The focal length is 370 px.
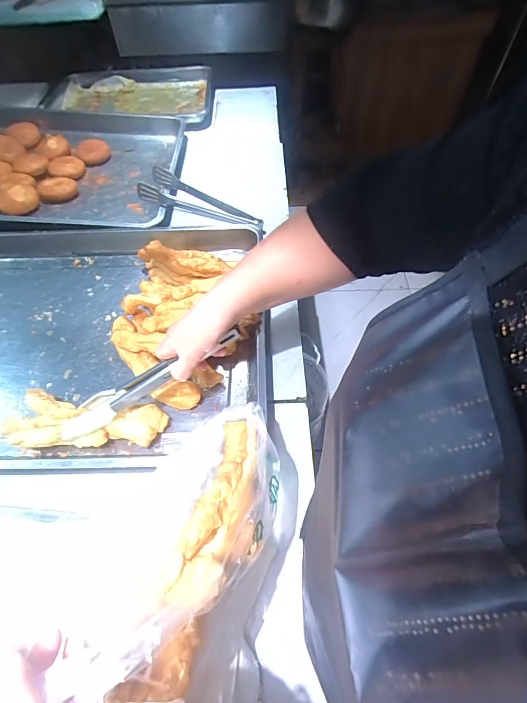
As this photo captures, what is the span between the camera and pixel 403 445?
7.28 inches

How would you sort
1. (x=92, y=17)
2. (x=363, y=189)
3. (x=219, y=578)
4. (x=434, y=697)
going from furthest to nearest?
1. (x=92, y=17)
2. (x=363, y=189)
3. (x=219, y=578)
4. (x=434, y=697)

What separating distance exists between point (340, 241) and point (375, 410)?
223 mm

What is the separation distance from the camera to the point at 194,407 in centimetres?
59.0

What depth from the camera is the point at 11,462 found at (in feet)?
1.623

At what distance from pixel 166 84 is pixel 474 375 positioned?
152.1 cm

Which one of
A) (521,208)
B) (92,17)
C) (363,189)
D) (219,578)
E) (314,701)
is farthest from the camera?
(92,17)

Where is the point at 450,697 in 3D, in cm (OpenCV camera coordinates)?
(6.5, 11.9, 12.7)

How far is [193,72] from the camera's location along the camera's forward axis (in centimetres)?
133.8

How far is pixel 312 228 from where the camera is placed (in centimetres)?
38.1

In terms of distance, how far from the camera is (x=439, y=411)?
17.6 cm

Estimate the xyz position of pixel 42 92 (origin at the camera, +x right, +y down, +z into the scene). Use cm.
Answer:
(-77.2, -90.2, 128.7)

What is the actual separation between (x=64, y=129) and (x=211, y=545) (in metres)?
1.201

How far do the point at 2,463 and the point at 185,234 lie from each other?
0.523 metres

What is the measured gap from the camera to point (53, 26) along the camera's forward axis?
1996mm

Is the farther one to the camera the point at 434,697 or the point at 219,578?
the point at 219,578

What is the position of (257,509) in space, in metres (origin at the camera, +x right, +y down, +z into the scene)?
(-0.006, 0.153, 0.356)

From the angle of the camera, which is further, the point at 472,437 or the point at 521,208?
the point at 521,208

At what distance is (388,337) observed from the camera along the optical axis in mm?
225

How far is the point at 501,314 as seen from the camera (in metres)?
0.168

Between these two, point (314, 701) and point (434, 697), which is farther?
point (314, 701)

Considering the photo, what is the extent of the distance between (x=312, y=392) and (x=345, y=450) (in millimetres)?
901

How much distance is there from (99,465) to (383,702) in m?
0.439
